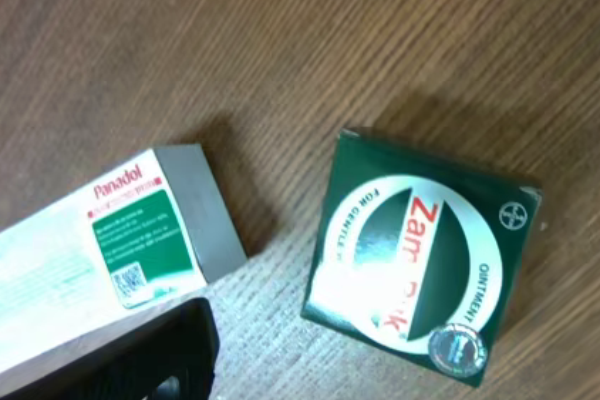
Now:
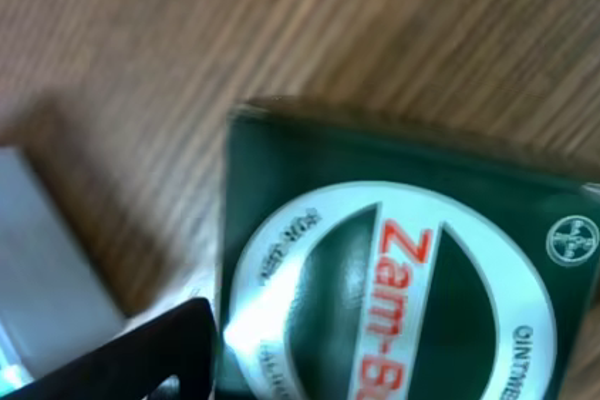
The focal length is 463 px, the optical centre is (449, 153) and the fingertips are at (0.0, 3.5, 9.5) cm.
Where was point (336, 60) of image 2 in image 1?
[394, 108]
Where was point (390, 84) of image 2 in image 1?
[426, 125]
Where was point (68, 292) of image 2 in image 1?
[222, 232]
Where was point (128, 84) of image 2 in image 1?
[270, 111]
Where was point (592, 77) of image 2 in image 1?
[544, 130]
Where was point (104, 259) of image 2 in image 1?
[238, 218]
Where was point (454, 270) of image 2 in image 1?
[448, 228]
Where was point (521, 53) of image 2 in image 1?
[502, 113]
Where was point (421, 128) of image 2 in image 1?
[440, 151]
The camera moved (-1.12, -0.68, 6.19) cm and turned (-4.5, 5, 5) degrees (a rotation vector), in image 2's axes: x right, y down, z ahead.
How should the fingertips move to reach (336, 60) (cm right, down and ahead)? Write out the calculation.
Match in image 1: (394, 108)
Lens distortion: small
With the camera's turn undone = (394, 108) rotated by (4.5, -5, -5) degrees = (346, 77)
Parallax in y = 77 − 60 = 17 px
Pixels from centre = 77 − 153 = -76 px
Depth = (focal length × move down − pixels from centre × move ahead) / parallax = (463 × (-0.68) − (-76) × 6.19) / 17 = (-314.84 − (-470.44)) / 17 = 155.6 / 17 = 9.2 cm
Right of the camera = (x − centre x) × depth / focal length = (336 − 449) × 9.2 / 463 = -2.2 cm
Down from the camera = (y − centre y) × depth / focal length = (60 − 153) × 9.2 / 463 = -1.8 cm
From the fingertips = (right, down, depth) − fingertips = (-2.2, -1.8, 9.2) − (0.0, 3.5, 9.5) = (-2.2, -5.3, -0.3) cm
Is that point where the fingertips would close? no
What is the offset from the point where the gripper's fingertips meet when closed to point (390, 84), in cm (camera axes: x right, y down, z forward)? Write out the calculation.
Match in image 1: (426, 125)
Lens distortion: small
With the camera's turn undone = (426, 125) rotated by (4.5, -5, -5) degrees = (381, 92)
Parallax in x = 381 − 390 = -9 px, too small to triangulate
Depth ≈ 9.5 cm
Right of the camera = (x − centre x) × depth / focal length = (390 − 449) × 9.5 / 463 = -1.2 cm
Down from the camera = (y − centre y) × depth / focal length = (84 − 153) × 9.5 / 463 = -1.4 cm
From the fingertips = (right, down, depth) − fingertips = (-1.2, -1.4, 9.5) − (0.0, 3.5, 9.5) = (-1.2, -4.9, 0.0) cm
Is that point where the fingertips would close? no
